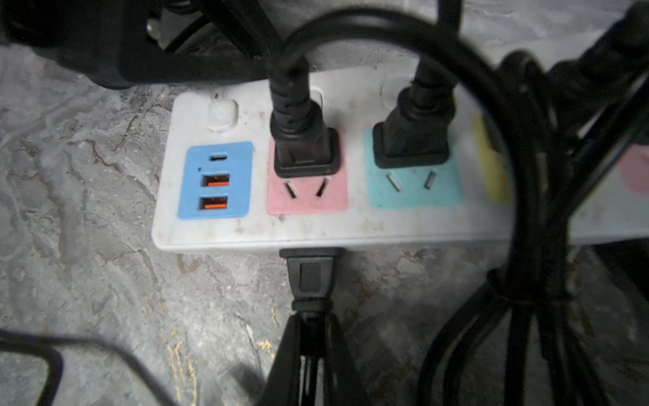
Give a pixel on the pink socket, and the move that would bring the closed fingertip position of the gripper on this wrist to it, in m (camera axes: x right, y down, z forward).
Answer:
[307,197], offset (-0.008, -0.052, 0.001)

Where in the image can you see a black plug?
(311,273)

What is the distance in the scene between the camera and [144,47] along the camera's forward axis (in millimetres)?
92

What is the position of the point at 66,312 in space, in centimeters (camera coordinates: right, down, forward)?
(-14.4, 6.2, 13.2)

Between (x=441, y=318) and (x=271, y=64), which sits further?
(x=441, y=318)

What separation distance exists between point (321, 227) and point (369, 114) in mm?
52

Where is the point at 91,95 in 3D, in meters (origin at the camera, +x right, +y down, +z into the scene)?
(-0.172, -0.074, 0.175)

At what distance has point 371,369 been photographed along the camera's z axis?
101 millimetres

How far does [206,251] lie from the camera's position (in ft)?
0.340

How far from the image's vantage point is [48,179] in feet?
0.525

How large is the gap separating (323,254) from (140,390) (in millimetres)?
116

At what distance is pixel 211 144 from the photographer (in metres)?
0.111

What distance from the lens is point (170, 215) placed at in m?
0.104

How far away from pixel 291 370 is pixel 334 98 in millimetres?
100

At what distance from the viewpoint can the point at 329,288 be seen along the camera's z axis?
0.299 ft

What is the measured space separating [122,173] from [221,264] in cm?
9.4

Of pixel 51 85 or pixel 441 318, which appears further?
pixel 51 85

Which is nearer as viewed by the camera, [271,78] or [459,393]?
[271,78]

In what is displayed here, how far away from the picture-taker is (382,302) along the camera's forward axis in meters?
0.107
